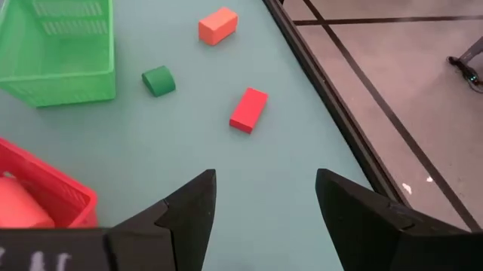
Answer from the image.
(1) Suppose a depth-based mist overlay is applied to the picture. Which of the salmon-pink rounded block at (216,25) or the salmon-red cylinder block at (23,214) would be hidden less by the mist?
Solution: The salmon-red cylinder block.
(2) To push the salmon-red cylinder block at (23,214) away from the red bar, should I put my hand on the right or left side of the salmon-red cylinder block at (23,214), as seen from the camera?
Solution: Right.
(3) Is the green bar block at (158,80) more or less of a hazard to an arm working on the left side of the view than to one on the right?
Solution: More.
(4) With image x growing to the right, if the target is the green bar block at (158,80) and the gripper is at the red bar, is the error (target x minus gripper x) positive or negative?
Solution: Negative.
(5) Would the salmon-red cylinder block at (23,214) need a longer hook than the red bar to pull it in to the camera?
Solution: No.
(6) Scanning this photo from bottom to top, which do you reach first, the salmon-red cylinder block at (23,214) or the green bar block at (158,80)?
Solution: The salmon-red cylinder block.
